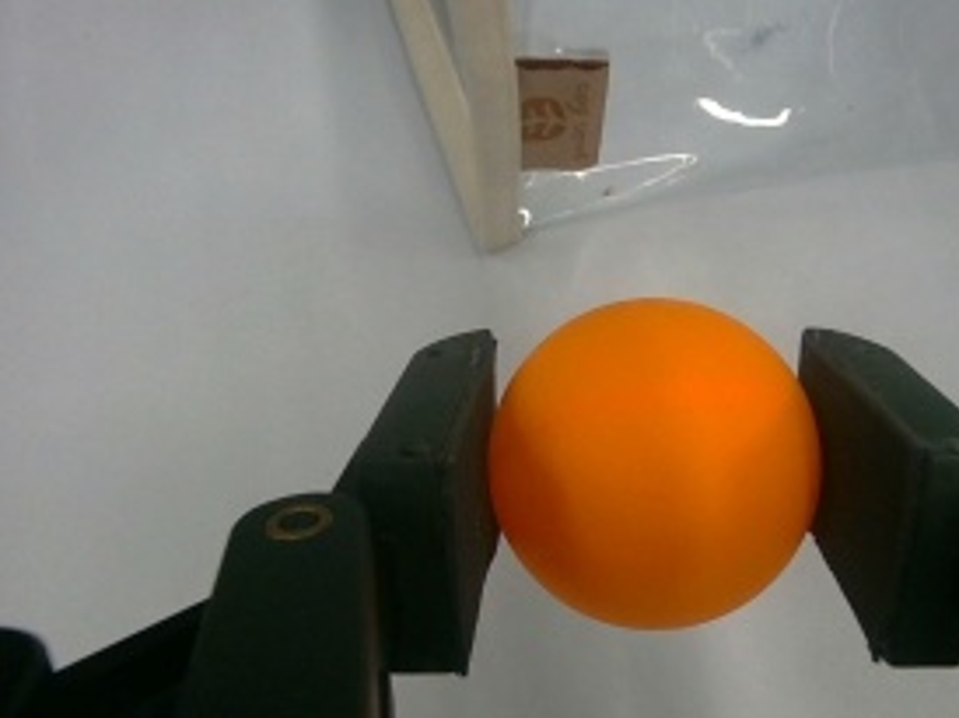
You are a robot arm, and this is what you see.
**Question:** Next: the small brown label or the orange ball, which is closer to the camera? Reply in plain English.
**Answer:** The closer one is the orange ball.

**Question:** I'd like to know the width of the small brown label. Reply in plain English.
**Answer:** The small brown label: about 1.6 centimetres.

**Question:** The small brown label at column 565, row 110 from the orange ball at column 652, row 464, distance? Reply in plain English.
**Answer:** roughly 9.1 centimetres

